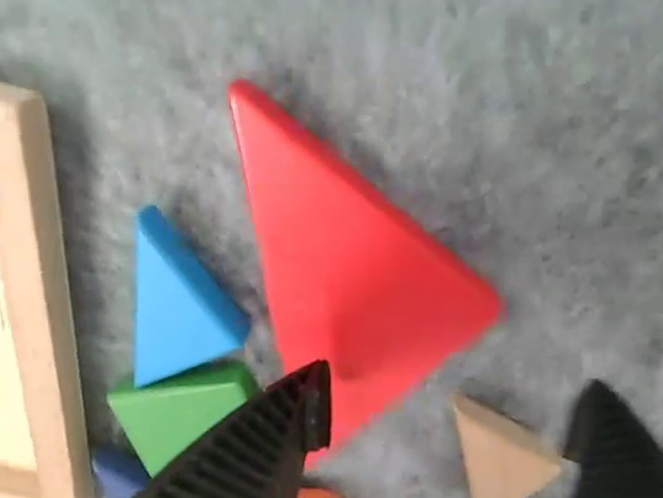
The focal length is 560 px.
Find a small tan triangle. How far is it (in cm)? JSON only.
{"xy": [503, 468], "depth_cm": 13.9}
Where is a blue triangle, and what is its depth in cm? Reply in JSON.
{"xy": [173, 307], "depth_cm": 12.0}
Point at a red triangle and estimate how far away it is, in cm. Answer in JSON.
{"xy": [341, 294], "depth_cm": 11.8}
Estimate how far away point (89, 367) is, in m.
0.145
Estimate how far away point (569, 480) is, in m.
0.152
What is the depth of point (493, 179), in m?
0.109
